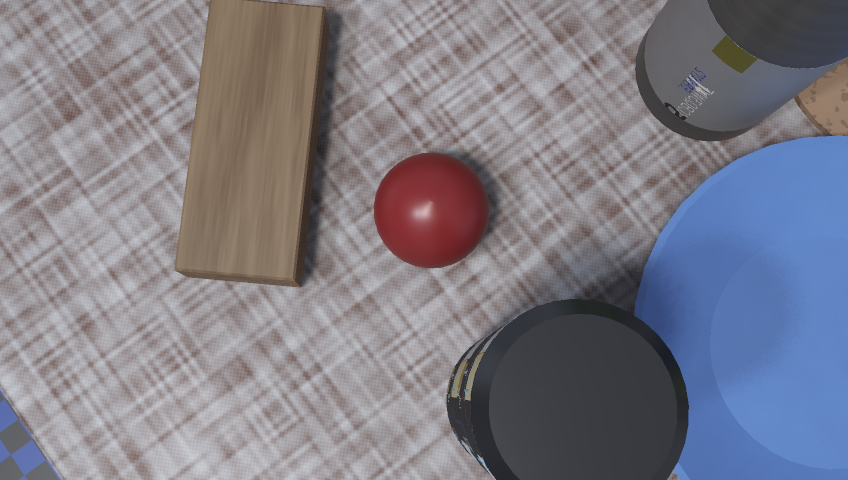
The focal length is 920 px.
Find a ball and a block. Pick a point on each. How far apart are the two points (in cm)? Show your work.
Ball: at (431, 210), depth ≈ 31.8 cm
Block: at (254, 143), depth ≈ 34.0 cm
Difference in the image plane ≈ 7.0 cm
Depth difference = 34.0 - 31.8 = 2.2 cm
Straight-line distance = √(difference in the image plane² + depth difference²) = √(7.0² + 2.2²) = 7.3 cm
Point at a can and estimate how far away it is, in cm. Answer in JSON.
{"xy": [570, 397], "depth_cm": 21.8}
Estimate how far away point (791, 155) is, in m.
0.345
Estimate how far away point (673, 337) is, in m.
0.342
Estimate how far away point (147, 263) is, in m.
0.355
